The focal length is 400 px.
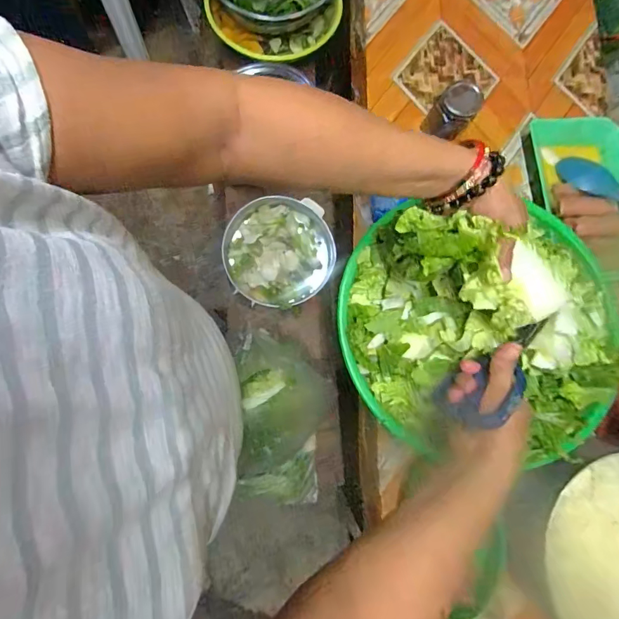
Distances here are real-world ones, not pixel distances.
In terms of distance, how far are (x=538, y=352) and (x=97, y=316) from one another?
0.424 meters

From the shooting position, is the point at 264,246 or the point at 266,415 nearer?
the point at 266,415

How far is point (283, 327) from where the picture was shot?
0.914 m

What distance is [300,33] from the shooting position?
883 millimetres

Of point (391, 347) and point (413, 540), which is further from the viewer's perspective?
point (391, 347)

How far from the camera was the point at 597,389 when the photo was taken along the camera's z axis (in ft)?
1.589

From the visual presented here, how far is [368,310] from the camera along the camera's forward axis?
0.495 m

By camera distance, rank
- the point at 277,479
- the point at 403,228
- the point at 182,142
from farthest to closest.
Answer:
the point at 277,479 > the point at 403,228 > the point at 182,142

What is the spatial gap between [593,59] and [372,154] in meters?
0.690

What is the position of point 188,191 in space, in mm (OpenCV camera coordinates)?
(-419, -406, 1293)

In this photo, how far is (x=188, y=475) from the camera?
0.224 m

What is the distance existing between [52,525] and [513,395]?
361 millimetres

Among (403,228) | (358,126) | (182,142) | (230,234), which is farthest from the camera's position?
(230,234)

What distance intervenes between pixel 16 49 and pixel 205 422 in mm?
219

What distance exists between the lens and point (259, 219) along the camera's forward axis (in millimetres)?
891

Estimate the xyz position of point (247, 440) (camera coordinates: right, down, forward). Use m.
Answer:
(-0.115, 0.222, 0.725)

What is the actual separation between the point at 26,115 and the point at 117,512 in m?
0.176

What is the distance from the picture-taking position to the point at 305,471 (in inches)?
32.83

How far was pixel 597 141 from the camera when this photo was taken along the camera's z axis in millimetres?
666

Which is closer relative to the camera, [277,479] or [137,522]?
[137,522]

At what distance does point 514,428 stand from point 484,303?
0.109 metres

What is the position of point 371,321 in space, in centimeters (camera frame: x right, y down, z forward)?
(7.0, 1.0, 49.2)

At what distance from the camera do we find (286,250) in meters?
0.833
